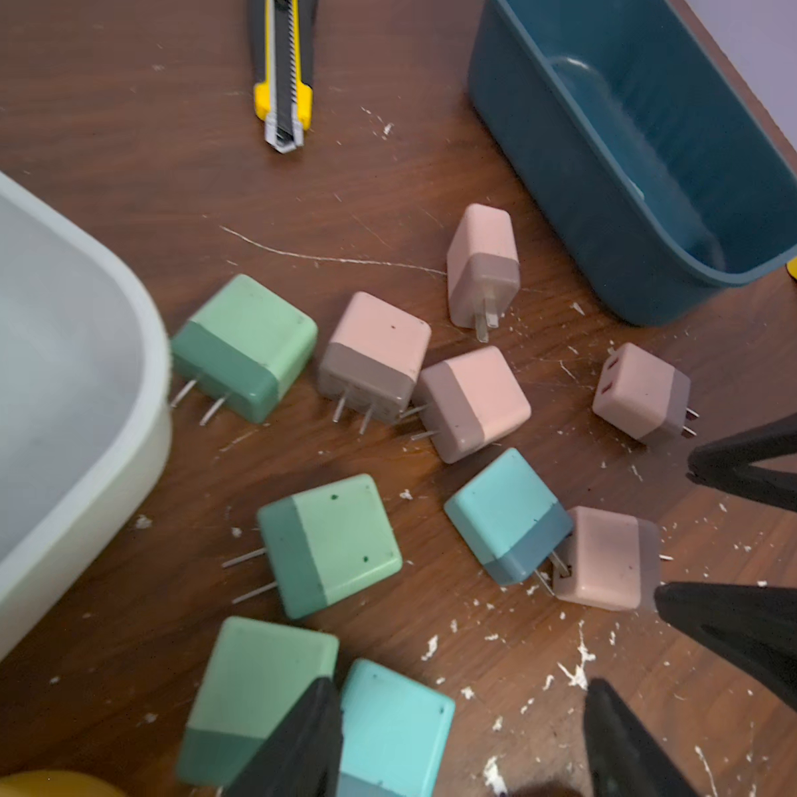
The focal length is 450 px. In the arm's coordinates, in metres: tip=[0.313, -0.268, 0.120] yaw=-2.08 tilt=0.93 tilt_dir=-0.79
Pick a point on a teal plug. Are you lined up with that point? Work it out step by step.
Teal plug: at (514, 524)
Going straight down, the gripper lands at: (379, 668)
Offset right in the picture ≈ 0.056 m
Offset up in the picture ≈ 0.052 m
Picture right, in the arm's axes = (cos(yaw), sin(yaw)) = (cos(-2.08), sin(-2.08)) = (-0.487, -0.873)
Picture up, in the arm's axes = (-sin(yaw), cos(yaw)) = (0.873, -0.487)
Move = offset right · picture right + offset up · picture up = 0.056 · (-0.487, -0.873) + 0.052 · (0.873, -0.487) = (0.018, -0.074) m
Target = tip + move = (0.313, -0.268) + (0.018, -0.074) = (0.331, -0.342) m
Length of the move = √(0.018² + (-0.074)²) = 0.076 m
Lined up (within 0.02 m)? 0.076 ≥ 0.02, so no
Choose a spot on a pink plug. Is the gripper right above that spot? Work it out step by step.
Pink plug: at (483, 264)
Going straight down, the gripper lands at: (379, 668)
Offset right in the picture ≈ 0.036 m
Offset up in the picture ≈ 0.168 m
Picture right, in the arm's axes = (cos(yaw), sin(yaw)) = (cos(-2.08), sin(-2.08)) = (-0.487, -0.873)
Picture up, in the arm's axes = (-sin(yaw), cos(yaw)) = (0.873, -0.487)
Move = offset right · picture right + offset up · picture up = 0.036 · (-0.487, -0.873) + 0.168 · (0.873, -0.487) = (0.129, -0.113) m
Target = tip + move = (0.313, -0.268) + (0.129, -0.113) = (0.442, -0.381) m
Length of the move = √(0.129² + (-0.113)²) = 0.171 m
Lined up (within 0.02 m)? 0.171 ≥ 0.02, so no
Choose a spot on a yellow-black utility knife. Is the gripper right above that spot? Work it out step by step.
Yellow-black utility knife: at (279, 68)
Going straight down, the gripper lands at: (379, 668)
Offset right in the picture ≈ -0.076 m
Offset up in the picture ≈ 0.283 m
Picture right, in the arm's axes = (cos(yaw), sin(yaw)) = (cos(-2.08), sin(-2.08)) = (-0.487, -0.873)
Picture up, in the arm's axes = (-sin(yaw), cos(yaw)) = (0.873, -0.487)
Move = offset right · picture right + offset up · picture up = -0.076 · (-0.487, -0.873) + 0.283 · (0.873, -0.487) = (0.284, -0.071) m
Target = tip + move = (0.313, -0.268) + (0.284, -0.071) = (0.597, -0.339) m
Length of the move = √(0.284² + (-0.071)²) = 0.293 m
Lined up (within 0.02 m)? 0.293 ≥ 0.02, so no
